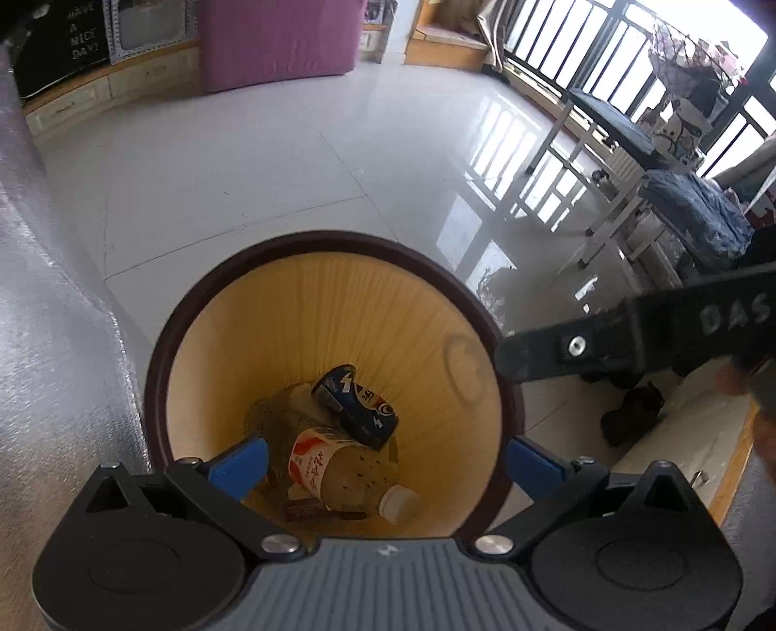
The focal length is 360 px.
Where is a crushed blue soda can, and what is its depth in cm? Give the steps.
Position in the image: (367, 417)
Opposite edges: (325, 373), (387, 440)
Size in pixels = sqrt((387 - 325)^2 + (440 - 373)^2) = 91 px
Real size: about 10.0 cm
Depth = focal length * real size / size in pixels = 360 * 10.0 / 91 = 39.6 cm
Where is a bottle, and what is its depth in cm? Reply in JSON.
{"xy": [354, 478], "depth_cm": 29.7}
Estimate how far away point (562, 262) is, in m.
1.079
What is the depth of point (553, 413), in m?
0.832
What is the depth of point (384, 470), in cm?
30.8
